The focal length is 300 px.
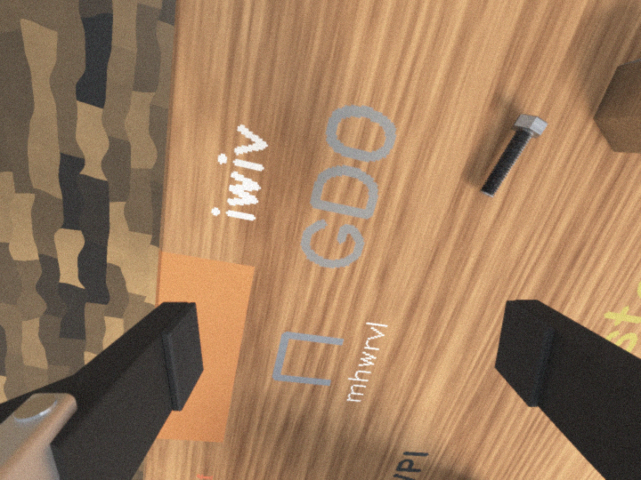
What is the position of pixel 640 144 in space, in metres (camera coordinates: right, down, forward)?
(0.117, -0.035, 0.108)

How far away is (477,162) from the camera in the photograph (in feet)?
0.380

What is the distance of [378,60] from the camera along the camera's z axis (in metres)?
0.100

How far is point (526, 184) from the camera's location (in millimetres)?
121

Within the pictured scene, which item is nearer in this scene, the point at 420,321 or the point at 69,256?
the point at 420,321

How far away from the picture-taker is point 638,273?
0.143 meters

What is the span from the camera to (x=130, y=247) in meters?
0.892

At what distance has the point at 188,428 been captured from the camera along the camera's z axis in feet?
0.476

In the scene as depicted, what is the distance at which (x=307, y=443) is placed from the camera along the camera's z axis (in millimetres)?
157

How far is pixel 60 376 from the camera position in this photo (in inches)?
39.93

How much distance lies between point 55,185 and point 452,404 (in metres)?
1.061

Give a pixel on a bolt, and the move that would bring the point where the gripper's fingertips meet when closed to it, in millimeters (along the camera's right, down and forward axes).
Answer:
[513,149], offset (62, -61, 23)

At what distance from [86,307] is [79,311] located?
29 millimetres

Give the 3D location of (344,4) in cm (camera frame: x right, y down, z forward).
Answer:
(0.8, -7.5, 9.4)

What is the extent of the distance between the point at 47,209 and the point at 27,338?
45.9 cm

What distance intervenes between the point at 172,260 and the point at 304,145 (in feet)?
0.224

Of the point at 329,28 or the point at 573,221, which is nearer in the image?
the point at 329,28

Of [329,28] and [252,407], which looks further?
[252,407]
